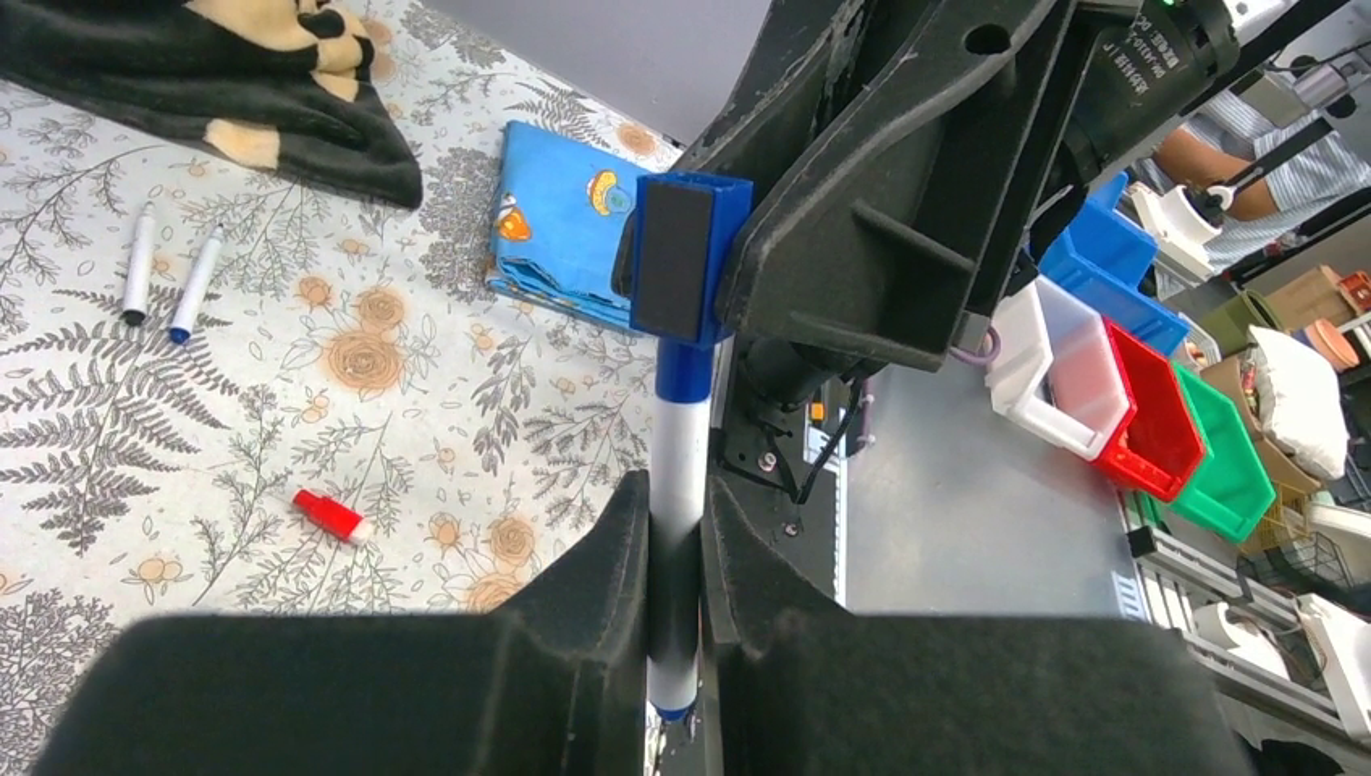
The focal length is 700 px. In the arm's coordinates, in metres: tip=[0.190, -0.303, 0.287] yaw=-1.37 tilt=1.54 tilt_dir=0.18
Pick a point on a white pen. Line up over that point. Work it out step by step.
White pen: pixel (681, 461)
Spot straight below the gripper: (678, 482)
Offset right in the image ≈ -0.016 m
Offset up in the image ≈ -0.017 m, after correcting for the viewing angle (in raw pixels, the point is above the landing spot)
Image right, in the arm's axes = (cos(yaw), sin(yaw)) = (cos(-1.37), sin(-1.37)) = (0.199, -0.980)
Image up, in the arm's axes = (-sin(yaw), cos(yaw)) = (0.980, 0.199)
Move = offset right × image right + offset up × image up = -0.016 × (0.199, -0.980) + (-0.017) × (0.980, 0.199) = (-0.020, 0.012) m
Goal = tip + move = (0.190, -0.303) + (-0.020, 0.012) = (0.170, -0.291) m
Distance to move = √((-0.020)² + 0.012²) = 0.023 m
Lined up before moving (within 0.02 m)? 0.023 ≥ 0.02, so no
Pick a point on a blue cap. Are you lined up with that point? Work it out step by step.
Blue cap: pixel (692, 259)
Spot straight below the gripper: (678, 482)
Offset right in the image ≈ -0.028 m, after correcting for the viewing angle (in raw pixels, the point is right of the landing spot)
Offset up in the image ≈ -0.003 m
Image right, in the arm's axes = (cos(yaw), sin(yaw)) = (cos(-1.37), sin(-1.37)) = (0.199, -0.980)
Image up, in the arm's axes = (-sin(yaw), cos(yaw)) = (0.980, 0.199)
Move = offset right × image right + offset up × image up = -0.028 × (0.199, -0.980) + (-0.003) × (0.980, 0.199) = (-0.009, 0.027) m
Goal = tip + move = (0.190, -0.303) + (-0.009, 0.027) = (0.181, -0.276) m
Distance to move = √((-0.009)² + 0.027²) = 0.028 m
Lined up (within 0.02 m)? 0.028 ≥ 0.02, so no
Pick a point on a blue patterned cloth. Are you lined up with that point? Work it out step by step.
Blue patterned cloth: pixel (566, 227)
Spot straight below the gripper: (678, 482)
Offset right in the image ≈ 0.017 m, after correcting for the viewing angle (in raw pixels, the point is left of the landing spot)
Offset up in the image ≈ 0.352 m
Image right, in the arm's axes = (cos(yaw), sin(yaw)) = (cos(-1.37), sin(-1.37)) = (0.199, -0.980)
Image up, in the arm's axes = (-sin(yaw), cos(yaw)) = (0.980, 0.199)
Move = offset right × image right + offset up × image up = 0.017 × (0.199, -0.980) + 0.352 × (0.980, 0.199) = (0.348, 0.053) m
Goal = tip + move = (0.190, -0.303) + (0.348, 0.053) = (0.538, -0.250) m
Distance to move = √(0.348² + 0.053²) = 0.352 m
Lined up (within 0.02 m)? 0.352 ≥ 0.02, so no
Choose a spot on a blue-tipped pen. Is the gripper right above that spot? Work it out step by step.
Blue-tipped pen: pixel (194, 283)
Spot straight below the gripper: (678, 482)
Offset right in the image ≈ -0.181 m
Offset up in the image ≈ 0.209 m
Image right, in the arm's axes = (cos(yaw), sin(yaw)) = (cos(-1.37), sin(-1.37)) = (0.199, -0.980)
Image up, in the arm's axes = (-sin(yaw), cos(yaw)) = (0.980, 0.199)
Move = offset right × image right + offset up × image up = -0.181 × (0.199, -0.980) + 0.209 × (0.980, 0.199) = (0.169, 0.219) m
Goal = tip + move = (0.190, -0.303) + (0.169, 0.219) = (0.359, -0.084) m
Distance to move = √(0.169² + 0.219²) = 0.277 m
Lined up (within 0.02 m)? 0.277 ≥ 0.02, so no
